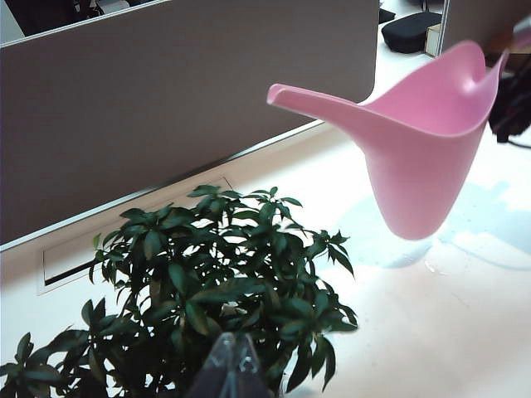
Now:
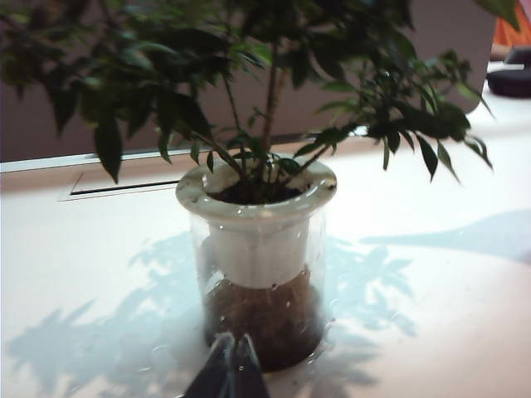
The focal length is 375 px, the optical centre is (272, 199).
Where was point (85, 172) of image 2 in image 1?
[44, 248]
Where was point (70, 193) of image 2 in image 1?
[45, 282]
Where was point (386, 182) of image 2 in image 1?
[306, 209]
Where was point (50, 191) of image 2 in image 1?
[24, 282]
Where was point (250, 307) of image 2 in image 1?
out of view
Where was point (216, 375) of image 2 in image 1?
on the gripper
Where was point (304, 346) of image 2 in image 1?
out of view
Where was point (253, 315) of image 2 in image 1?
out of view
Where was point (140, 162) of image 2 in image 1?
[90, 222]
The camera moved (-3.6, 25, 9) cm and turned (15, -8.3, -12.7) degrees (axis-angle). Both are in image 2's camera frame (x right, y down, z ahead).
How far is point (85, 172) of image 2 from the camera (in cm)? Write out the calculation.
Match in image 1: (44, 248)
Lens distortion: small
Corrected for the turn = (44, 248) rotated by (-15, 8.3, 12.7) degrees = (88, 299)
Shift in y = 299 - 172 = 127 px
Pixels from centre = 299 - 199 = 100 px
Depth = (focal length * move down - pixels from centre * move ahead) / shift = (375 * 25 - 100 * 9) / 127 = (9375 - 900) / 127 = 8475 / 127 = 66.7 cm
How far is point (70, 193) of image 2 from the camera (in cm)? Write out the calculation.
Match in image 1: (45, 282)
Lens distortion: small
Corrected for the turn = (45, 282) rotated by (-15, 8.3, 12.7) degrees = (77, 333)
Shift in y = 333 - 193 = 140 px
Pixels from centre = 333 - 199 = 134 px
Depth = (focal length * move down - pixels from centre * move ahead) / shift = (375 * 25 - 134 * 9) / 140 = (9375 - 1206) / 140 = 8169 / 140 = 58.4 cm
